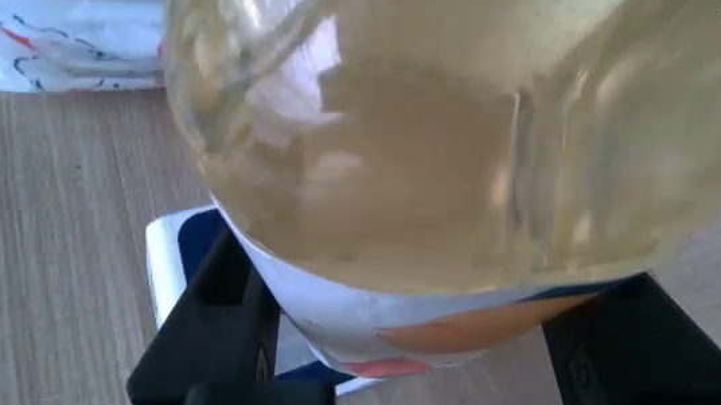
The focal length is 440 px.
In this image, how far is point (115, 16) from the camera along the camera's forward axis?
0.220m

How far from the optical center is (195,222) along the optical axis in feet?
0.605

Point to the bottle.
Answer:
(470, 127)

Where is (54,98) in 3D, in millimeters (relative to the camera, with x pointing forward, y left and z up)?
(248, 175, 59)

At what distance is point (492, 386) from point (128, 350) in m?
0.197

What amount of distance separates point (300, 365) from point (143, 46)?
0.184m

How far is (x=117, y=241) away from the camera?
0.739ft

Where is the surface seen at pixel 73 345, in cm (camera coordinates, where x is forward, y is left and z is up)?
(19.9, 13.0, -6.5)

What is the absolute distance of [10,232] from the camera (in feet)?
0.691

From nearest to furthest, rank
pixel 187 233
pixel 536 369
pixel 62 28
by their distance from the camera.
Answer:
pixel 187 233
pixel 62 28
pixel 536 369

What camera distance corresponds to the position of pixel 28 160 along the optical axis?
8.99 inches

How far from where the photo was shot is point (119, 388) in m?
0.198

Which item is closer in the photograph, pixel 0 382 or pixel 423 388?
pixel 0 382

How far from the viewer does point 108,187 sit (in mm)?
236

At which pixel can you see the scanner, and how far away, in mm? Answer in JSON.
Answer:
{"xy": [179, 242], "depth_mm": 179}

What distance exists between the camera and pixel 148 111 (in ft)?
0.868

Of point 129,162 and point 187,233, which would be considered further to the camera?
point 129,162

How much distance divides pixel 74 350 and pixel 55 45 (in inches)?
5.99

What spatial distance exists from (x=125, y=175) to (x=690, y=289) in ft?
1.254
